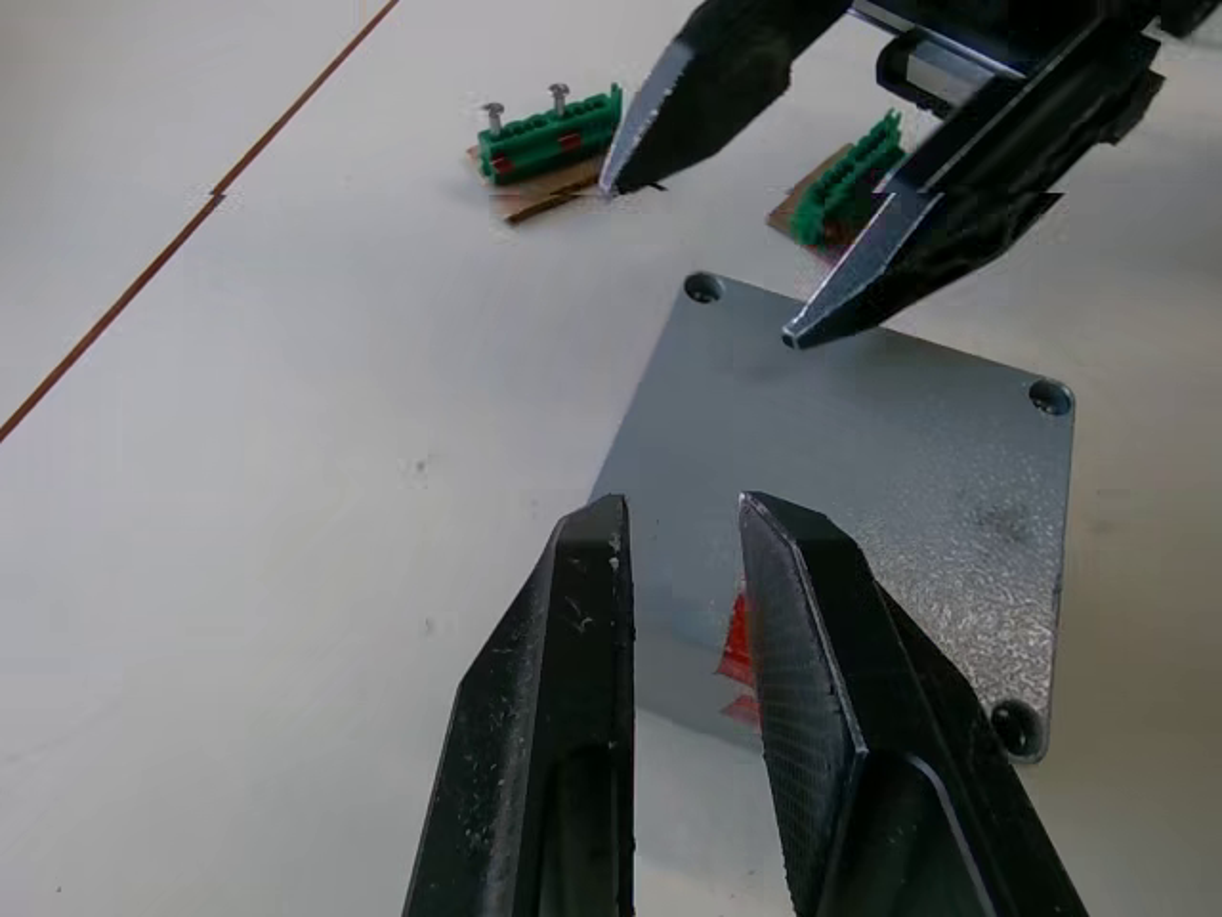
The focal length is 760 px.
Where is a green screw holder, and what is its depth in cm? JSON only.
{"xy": [545, 142], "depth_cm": 22.6}
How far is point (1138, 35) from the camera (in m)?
0.12
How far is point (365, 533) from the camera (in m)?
0.17
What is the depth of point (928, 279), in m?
0.14
